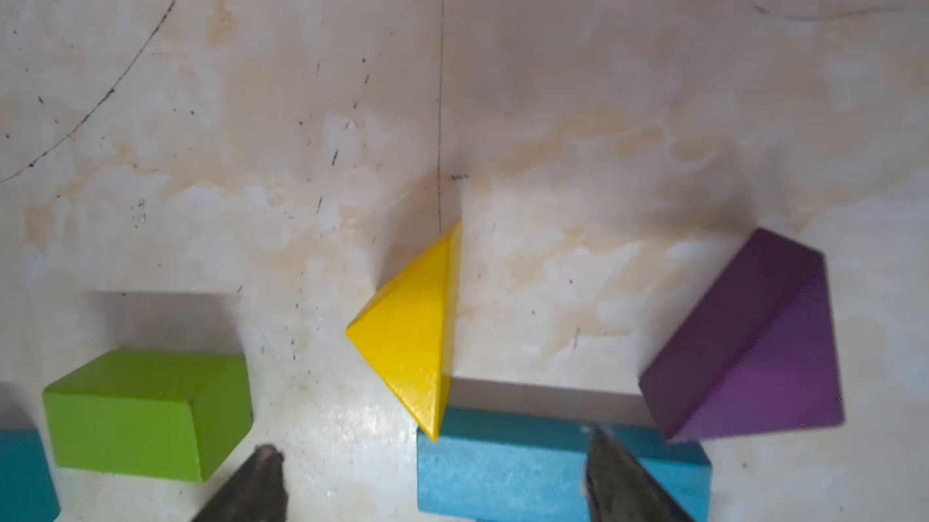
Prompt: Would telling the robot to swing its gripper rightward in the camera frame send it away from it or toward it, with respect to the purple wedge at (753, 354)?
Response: Toward it.

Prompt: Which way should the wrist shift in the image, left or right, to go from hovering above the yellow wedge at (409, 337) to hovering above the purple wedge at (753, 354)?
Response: Right.

